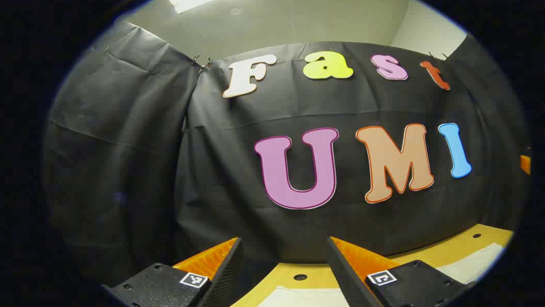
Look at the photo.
Pixel column 340, row 162 or pixel column 172, row 101, which one's closer? Answer: pixel column 340, row 162
Estimate depth: pixel column 332, row 114. Answer in centimeters. Leave out the unit. Answer: 56.3
Find the distance between pixel column 206, row 225 and the camera. Answer in centimeters. Leave out the unit. Answer: 59.5
please estimate depth for pixel column 213, row 210
Answer in centimeters. Leave out the unit. Answer: 61.1
How far does pixel column 223, row 235 lie from the point of view of this shot (centimeters)? Leave out the unit. Answer: 58.8
I'd like the distance from the camera to pixel column 178, row 224. Answer in centimeters. Leave out the unit. Answer: 58.2
How far do you reckon pixel column 332, row 114 is from pixel column 206, row 225 (centimeters)? Leave out the unit. Answer: 71.0
